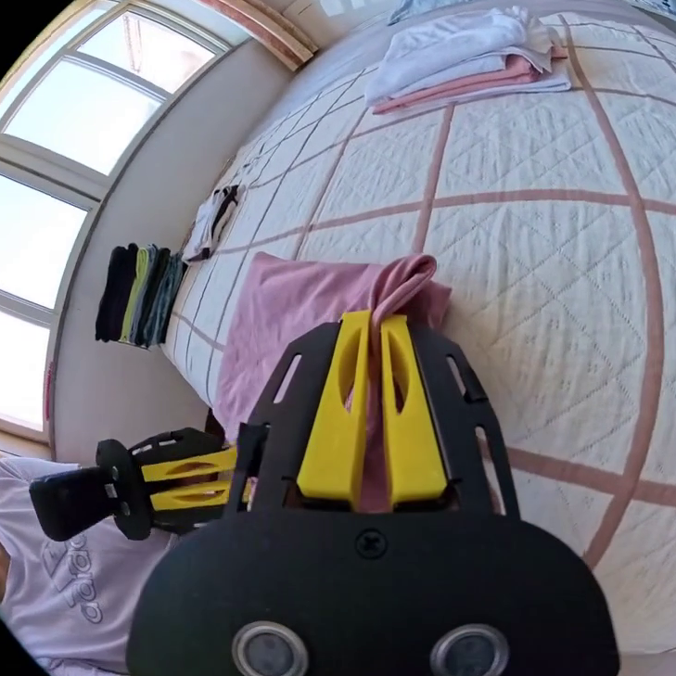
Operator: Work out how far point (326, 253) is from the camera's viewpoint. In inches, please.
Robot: It's about 13.1 in away.
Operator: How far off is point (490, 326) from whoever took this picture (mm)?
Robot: Close to 169 mm.
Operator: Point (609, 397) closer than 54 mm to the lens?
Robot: no
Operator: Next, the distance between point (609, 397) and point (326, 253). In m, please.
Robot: Approximately 0.331 m.
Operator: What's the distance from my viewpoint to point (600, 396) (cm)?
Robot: Estimated at 10.4 cm.
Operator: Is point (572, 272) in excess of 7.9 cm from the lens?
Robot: yes
